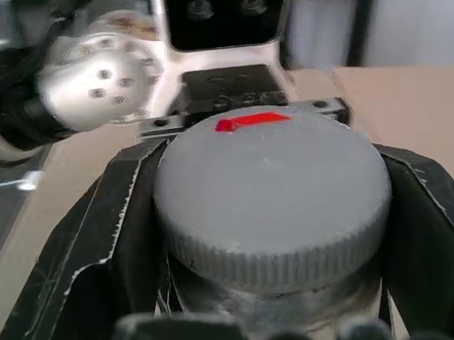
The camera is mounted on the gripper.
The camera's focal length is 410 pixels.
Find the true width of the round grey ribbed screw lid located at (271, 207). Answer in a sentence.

Width-wise, the round grey ribbed screw lid located at (271, 207) comes in at 1.7 inches.

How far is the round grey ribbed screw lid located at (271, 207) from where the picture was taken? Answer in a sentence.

The camera sees the round grey ribbed screw lid located at (271, 207) at a depth of 2.8 inches.

